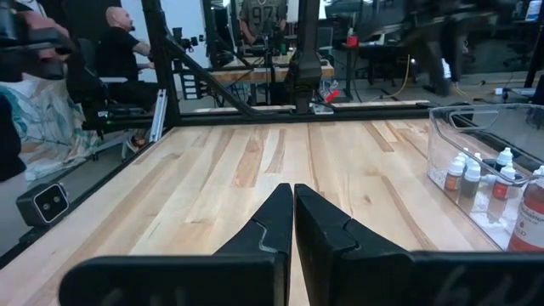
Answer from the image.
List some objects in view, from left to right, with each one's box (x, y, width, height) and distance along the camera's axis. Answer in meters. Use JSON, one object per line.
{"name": "wooden workbench", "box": [0, 120, 496, 185], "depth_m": 0.460}
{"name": "black camera", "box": [16, 183, 54, 44], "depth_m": 0.381}
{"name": "small dropper bottle", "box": [445, 156, 20, 35], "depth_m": 0.389}
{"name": "small dropper bottle", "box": [461, 161, 20, 37], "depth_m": 0.365}
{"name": "small dropper bottle", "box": [492, 162, 24, 38], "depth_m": 0.322}
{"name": "black office chair", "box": [502, 42, 32, 25], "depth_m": 3.459}

